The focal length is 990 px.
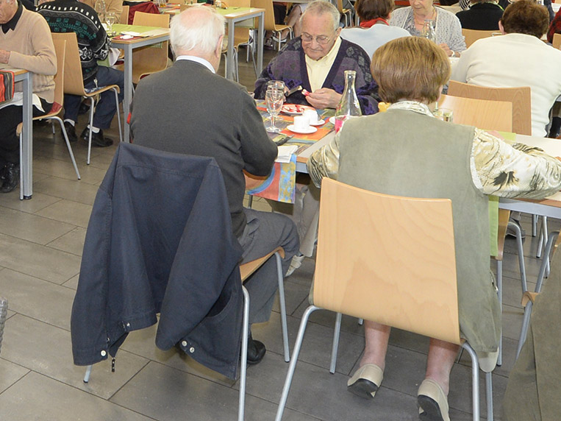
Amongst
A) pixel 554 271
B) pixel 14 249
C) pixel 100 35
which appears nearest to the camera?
pixel 554 271

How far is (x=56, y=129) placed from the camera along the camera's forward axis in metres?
7.16

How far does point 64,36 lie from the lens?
578cm

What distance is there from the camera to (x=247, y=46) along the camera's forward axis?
37.5 ft

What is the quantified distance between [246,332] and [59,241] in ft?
6.23

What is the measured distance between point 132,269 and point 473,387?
98cm

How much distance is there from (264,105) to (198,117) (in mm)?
1042

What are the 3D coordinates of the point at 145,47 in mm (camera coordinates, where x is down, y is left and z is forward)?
(-1254, 1038, 7527)

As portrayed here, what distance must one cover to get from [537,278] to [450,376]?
1161 millimetres

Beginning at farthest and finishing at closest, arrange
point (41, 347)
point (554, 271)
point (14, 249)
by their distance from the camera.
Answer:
1. point (14, 249)
2. point (41, 347)
3. point (554, 271)

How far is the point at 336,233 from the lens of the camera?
2708 millimetres

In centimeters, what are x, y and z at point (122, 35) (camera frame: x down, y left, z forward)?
(-120, 109, 670)

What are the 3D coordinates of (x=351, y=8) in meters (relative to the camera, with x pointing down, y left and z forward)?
(-2.60, -0.88, 12.96)

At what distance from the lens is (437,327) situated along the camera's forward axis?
270cm

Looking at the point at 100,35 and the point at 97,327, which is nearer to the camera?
the point at 97,327

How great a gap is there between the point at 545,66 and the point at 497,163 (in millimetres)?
2061

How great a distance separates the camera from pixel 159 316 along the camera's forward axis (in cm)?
297

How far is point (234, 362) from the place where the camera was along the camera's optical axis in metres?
3.06

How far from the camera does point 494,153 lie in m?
2.79

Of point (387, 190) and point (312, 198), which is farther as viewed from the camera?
point (312, 198)

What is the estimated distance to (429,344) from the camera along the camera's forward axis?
3533mm

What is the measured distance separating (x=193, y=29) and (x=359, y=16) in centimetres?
286

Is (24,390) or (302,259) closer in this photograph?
(24,390)
